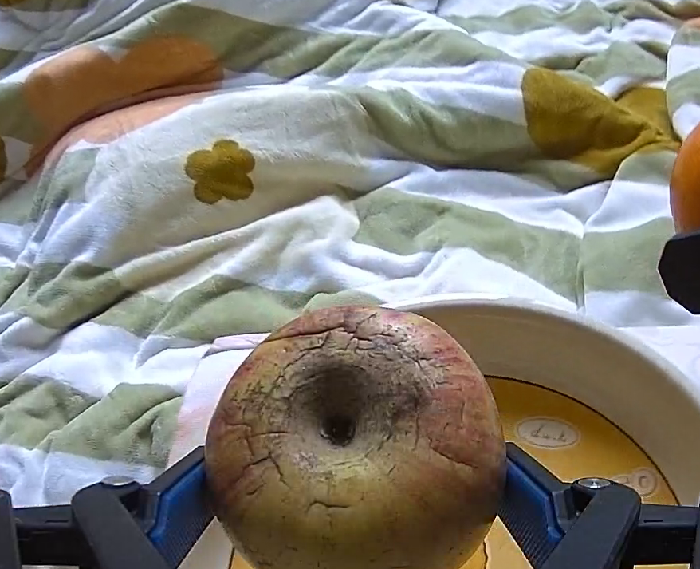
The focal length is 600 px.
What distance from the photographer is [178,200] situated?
20.47 inches

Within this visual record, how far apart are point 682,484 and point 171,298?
427 mm

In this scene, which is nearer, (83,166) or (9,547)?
(9,547)

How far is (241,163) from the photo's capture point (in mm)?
530

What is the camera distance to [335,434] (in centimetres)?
11.3

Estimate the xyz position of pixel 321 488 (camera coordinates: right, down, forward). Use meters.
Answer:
(-0.005, 0.037, 0.105)

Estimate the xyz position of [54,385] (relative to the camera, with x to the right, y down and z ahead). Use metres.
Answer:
(-0.245, 0.080, 0.445)

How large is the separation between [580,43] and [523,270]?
0.39 metres

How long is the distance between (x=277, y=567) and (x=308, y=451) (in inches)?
0.97

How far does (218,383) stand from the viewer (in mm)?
229

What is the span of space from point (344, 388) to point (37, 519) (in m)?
0.06

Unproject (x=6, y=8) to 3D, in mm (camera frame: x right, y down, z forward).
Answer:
(-482, -397, 674)

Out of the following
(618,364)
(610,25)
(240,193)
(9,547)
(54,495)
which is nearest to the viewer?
(9,547)

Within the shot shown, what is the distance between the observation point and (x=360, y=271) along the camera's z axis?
0.48 metres

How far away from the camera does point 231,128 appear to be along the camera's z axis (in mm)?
542

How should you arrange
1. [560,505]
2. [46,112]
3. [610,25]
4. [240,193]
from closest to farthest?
[560,505], [240,193], [46,112], [610,25]

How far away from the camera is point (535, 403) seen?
0.20 m

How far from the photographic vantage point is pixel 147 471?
38.5cm

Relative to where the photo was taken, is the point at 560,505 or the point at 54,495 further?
the point at 54,495

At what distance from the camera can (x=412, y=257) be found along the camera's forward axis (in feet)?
1.59

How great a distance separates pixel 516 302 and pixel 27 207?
0.58m

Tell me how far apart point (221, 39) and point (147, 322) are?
0.34m

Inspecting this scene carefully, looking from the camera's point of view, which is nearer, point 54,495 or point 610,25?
point 54,495
